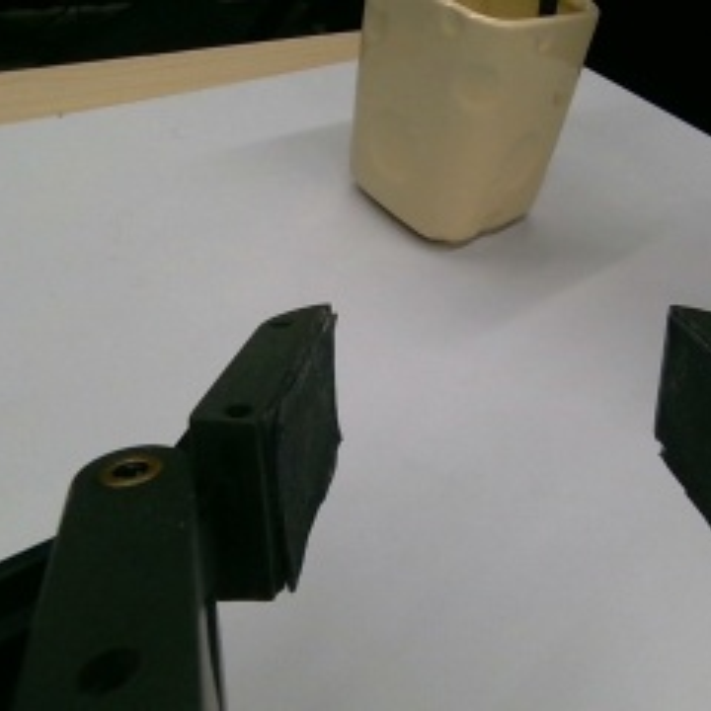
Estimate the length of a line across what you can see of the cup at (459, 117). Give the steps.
Physical span ~ 9.5 cm
Opposite edges: (356, 109), (560, 126)
Apparent span = sqrt((560 - 356)**2 + (126 - 109)**2) = 205 px
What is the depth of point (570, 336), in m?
0.291
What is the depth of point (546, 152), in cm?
31.1
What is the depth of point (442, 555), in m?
0.204
